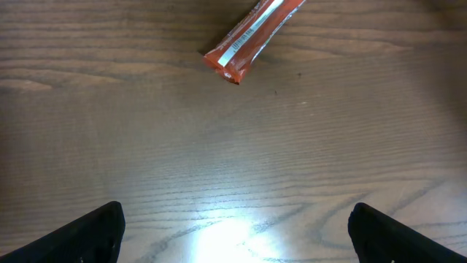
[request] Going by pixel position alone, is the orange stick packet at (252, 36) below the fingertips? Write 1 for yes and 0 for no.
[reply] 0
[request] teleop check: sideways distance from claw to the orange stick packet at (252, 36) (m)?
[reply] Right: 0.020 m
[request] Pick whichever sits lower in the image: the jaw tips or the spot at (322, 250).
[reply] The spot at (322, 250)
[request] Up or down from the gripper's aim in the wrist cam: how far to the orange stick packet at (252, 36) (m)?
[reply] Up: 0.051 m
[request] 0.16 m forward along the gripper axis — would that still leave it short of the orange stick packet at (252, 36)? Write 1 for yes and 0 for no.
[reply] 1
